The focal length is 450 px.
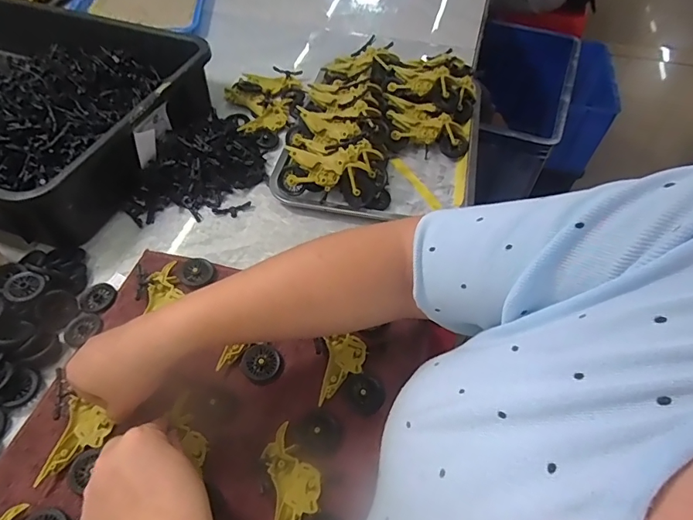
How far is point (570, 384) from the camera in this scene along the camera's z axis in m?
0.22

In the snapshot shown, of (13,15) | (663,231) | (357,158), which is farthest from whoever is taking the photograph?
(13,15)

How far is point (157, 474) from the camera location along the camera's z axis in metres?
0.29

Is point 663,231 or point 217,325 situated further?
point 217,325

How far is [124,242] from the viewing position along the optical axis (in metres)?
0.55

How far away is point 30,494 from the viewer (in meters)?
0.36

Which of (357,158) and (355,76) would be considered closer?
(357,158)

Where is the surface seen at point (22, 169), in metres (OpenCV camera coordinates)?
(-0.412, -0.114, 0.570)

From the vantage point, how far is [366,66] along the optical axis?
70.7 centimetres

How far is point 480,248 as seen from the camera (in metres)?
0.30

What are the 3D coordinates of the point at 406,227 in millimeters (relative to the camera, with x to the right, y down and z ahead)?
(47, -25, 353)

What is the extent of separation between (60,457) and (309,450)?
211mm

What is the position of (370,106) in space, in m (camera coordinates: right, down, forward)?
(0.034, -0.218, 0.648)

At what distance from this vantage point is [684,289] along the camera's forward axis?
20.4cm

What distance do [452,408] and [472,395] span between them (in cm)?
1.5

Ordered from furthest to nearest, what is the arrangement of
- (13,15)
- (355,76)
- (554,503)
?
(13,15), (355,76), (554,503)

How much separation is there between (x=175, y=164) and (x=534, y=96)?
105.5 cm

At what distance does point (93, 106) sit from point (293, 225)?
0.34 metres

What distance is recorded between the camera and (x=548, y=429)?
0.22 metres

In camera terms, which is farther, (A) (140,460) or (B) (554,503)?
(A) (140,460)

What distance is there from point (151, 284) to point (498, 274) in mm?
367

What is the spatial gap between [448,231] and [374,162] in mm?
284

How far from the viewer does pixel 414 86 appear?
688 mm
